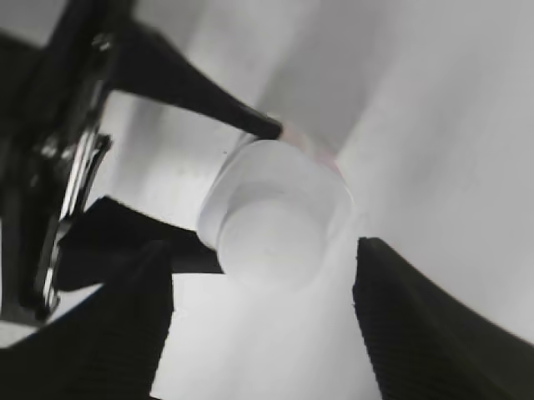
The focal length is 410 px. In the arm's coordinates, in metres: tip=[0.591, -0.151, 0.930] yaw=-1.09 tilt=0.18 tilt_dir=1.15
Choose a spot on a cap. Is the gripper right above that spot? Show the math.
Cap: pixel (272, 232)
Where the gripper would land: (271, 238)
Error right in the image ~ 0.001 m
Error up in the image ~ 0.002 m
Image right, in the arm's axes = (cos(yaw), sin(yaw)) = (cos(-1.09), sin(-1.09)) = (0.462, -0.887)
Image up, in the arm's axes = (-sin(yaw), cos(yaw)) = (0.887, 0.462)
Move = error right * image right + error up * image up = 0.001 * (0.462, -0.887) + 0.002 * (0.887, 0.462) = (0.002, 0.000) m
Target = tip + move = (0.591, -0.151) + (0.002, 0.000) = (0.593, -0.151) m
Distance to move = sqrt(0.002**2 + 0.000**2) = 0.002 m
Lined up (within 0.02 m)? 0.002 < 0.02, so yes
